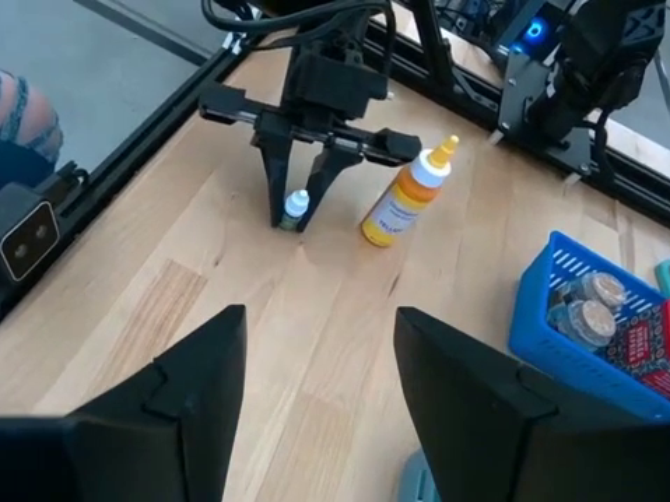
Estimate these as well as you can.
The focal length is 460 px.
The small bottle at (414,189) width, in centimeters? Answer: 3.1
